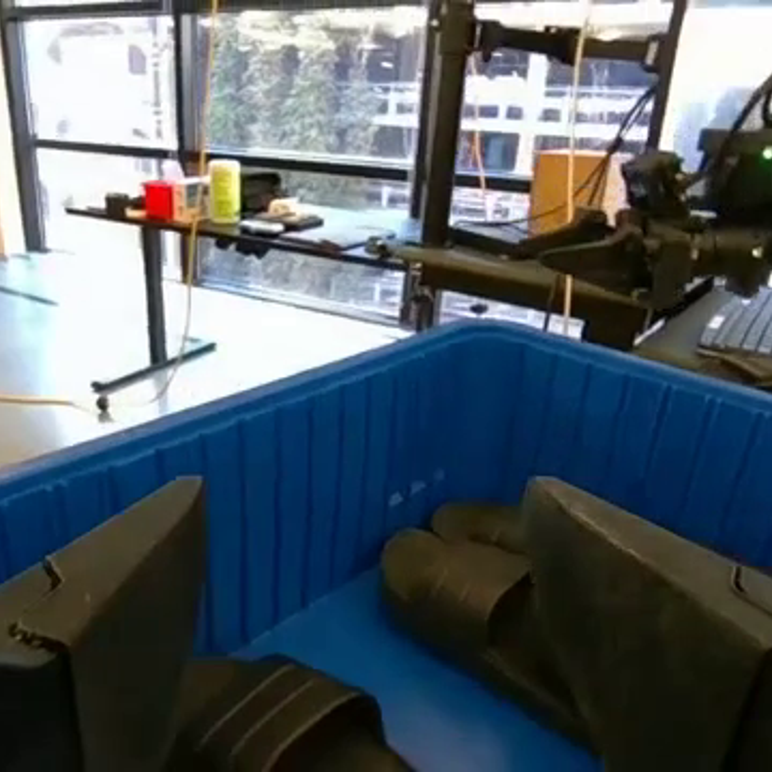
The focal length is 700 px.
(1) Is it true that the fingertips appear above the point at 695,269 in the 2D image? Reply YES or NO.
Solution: NO
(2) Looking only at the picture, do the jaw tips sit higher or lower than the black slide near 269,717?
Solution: Higher
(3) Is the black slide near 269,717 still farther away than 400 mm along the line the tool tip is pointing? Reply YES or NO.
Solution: NO
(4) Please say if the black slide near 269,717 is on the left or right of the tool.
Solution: Left
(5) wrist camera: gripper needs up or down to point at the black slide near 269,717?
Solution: Down
